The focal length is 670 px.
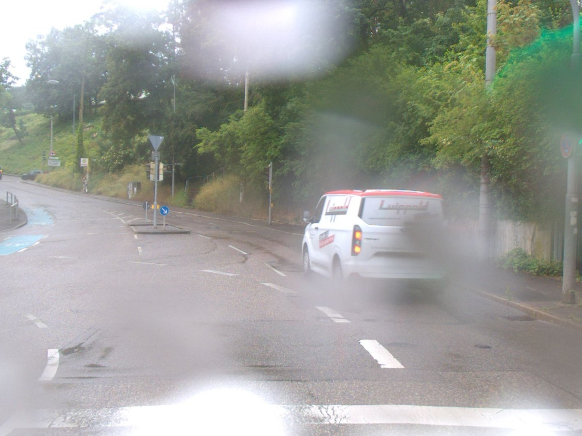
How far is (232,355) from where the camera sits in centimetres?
733

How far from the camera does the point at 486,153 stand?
56.8 feet

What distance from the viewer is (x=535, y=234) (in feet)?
52.5

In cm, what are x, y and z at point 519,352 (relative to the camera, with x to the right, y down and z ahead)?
(263, 148, 769)

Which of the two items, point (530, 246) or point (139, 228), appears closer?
point (530, 246)

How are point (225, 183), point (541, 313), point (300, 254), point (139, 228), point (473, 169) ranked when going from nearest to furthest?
point (541, 313) → point (473, 169) → point (300, 254) → point (139, 228) → point (225, 183)

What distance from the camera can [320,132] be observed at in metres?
28.2

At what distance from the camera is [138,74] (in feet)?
195

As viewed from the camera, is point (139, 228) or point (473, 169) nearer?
point (473, 169)

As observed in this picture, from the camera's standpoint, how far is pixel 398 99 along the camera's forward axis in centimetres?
2214

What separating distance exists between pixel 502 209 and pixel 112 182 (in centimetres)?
5611

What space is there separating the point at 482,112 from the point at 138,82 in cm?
4278

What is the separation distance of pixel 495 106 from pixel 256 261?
767 centimetres

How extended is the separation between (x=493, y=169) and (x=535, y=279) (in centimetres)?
434

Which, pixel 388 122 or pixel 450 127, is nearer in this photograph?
pixel 450 127

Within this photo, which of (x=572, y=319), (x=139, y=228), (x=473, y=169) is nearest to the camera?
(x=572, y=319)

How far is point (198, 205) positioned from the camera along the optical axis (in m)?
48.7

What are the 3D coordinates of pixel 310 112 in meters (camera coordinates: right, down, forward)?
(0.88, -4.48, 29.69)

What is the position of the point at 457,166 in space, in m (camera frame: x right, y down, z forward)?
(5.07, -1.50, 20.27)

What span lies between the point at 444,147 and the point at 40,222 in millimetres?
25478

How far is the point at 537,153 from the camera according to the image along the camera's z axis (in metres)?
15.3

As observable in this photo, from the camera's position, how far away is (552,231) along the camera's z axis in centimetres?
1529

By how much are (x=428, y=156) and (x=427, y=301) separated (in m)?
11.2
